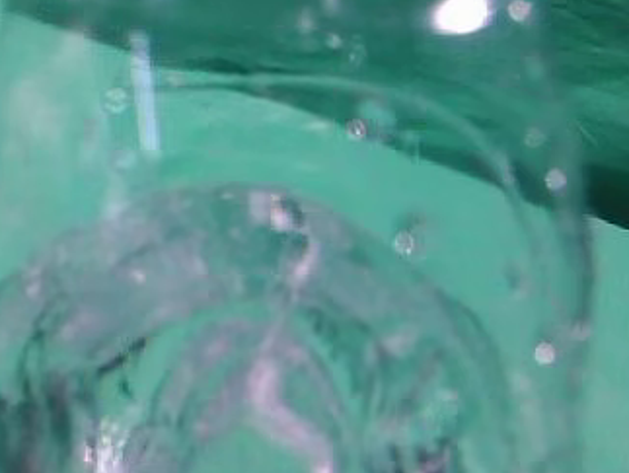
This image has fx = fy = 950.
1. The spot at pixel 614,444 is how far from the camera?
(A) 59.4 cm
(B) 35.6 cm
(B)
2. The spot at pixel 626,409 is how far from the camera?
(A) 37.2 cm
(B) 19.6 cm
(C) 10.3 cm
(A)
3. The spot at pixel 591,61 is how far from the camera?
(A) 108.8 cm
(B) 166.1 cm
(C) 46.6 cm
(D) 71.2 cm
(C)
